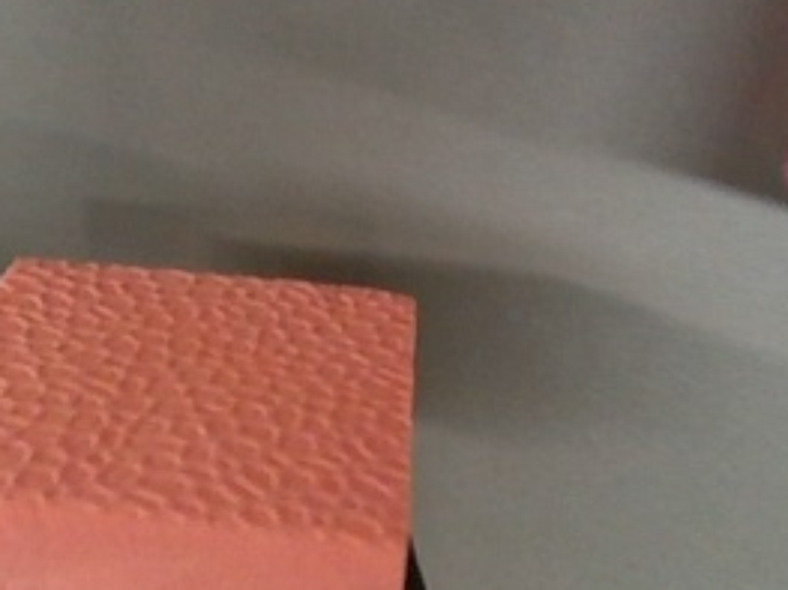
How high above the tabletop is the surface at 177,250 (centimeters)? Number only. 0.0
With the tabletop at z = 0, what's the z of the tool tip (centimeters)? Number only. 4.7
